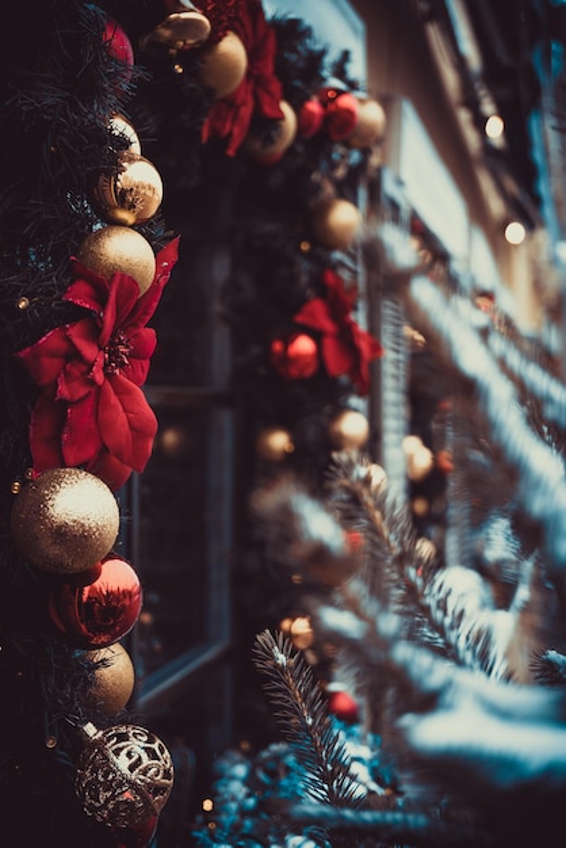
A grasp on the blurred red bauble seen at x=98, y=606 requires a jaw opening of about 3.0 in.
A gripper closing on the glitter gold bauble seen at x=65, y=520 needs an opening of about 3.2 in.
To grasp the silver filigree ornament seen at x=123, y=775, the gripper must open about 3.0 in.
Measured in 3D, the distance from the glitter gold bauble seen at x=65, y=520 to the silver filigree ornament seen at x=123, y=775 is 8.2 in.
